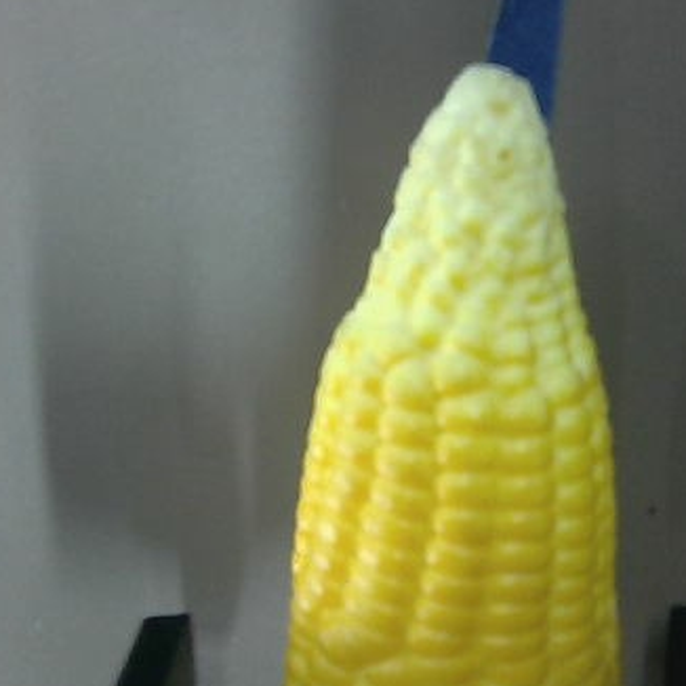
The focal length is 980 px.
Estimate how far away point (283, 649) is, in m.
0.170
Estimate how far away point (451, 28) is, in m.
0.145
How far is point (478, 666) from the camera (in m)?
0.112
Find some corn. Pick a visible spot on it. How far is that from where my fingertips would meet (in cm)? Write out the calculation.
Where the fingertips would meet: pixel (426, 650), depth ≈ 16.0 cm
Corn: pixel (455, 653), depth ≈ 11.2 cm
Forward = object depth - fingertip depth = 11.2 - 16.0 = -4.8 cm
Right of the fingertips ≈ 0.0 cm
Down from the fingertips ≈ -1.7 cm
Total distance = sqrt(forward^2 + right^2 + down^2) = sqrt((-4.8)^2 + 0.0^2 + (-1.7)^2) = 5.1 cm
